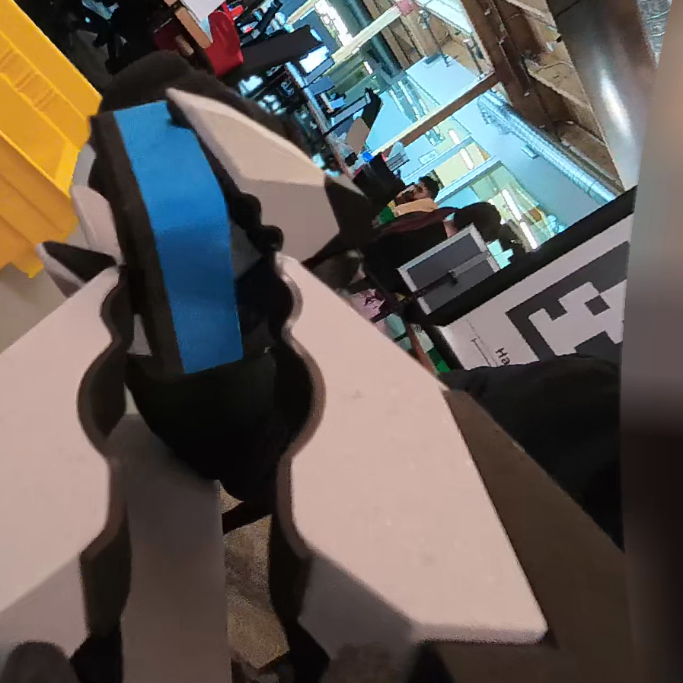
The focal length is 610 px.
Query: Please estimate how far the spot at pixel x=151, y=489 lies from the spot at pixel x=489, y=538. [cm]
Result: 42.8 cm.
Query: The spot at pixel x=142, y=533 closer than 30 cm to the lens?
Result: Nope.
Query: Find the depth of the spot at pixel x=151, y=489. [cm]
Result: 46.1 cm.
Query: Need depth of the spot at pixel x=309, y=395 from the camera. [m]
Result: 0.098 m.
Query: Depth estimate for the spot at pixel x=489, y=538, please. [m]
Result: 0.077 m.
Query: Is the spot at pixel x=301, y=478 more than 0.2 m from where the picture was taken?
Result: Nope.
